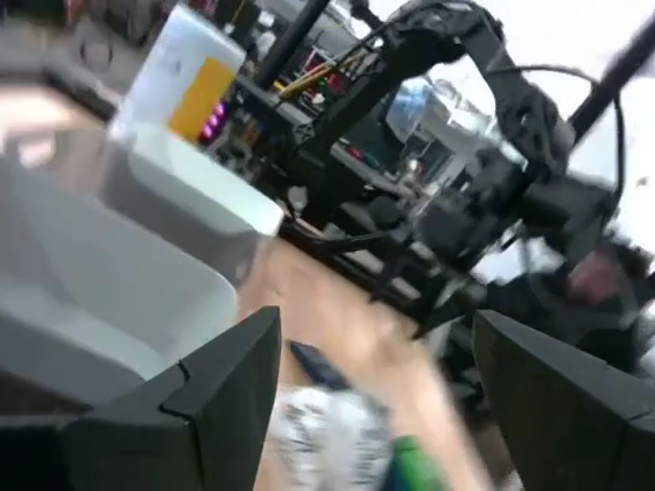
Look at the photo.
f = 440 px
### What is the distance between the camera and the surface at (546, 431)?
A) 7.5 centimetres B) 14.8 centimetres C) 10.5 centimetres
A

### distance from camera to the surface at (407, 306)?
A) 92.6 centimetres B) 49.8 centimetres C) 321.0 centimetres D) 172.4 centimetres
A

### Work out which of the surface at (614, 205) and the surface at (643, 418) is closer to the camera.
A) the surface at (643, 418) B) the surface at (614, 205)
A

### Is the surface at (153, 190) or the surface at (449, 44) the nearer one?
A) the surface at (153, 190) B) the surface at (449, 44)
A

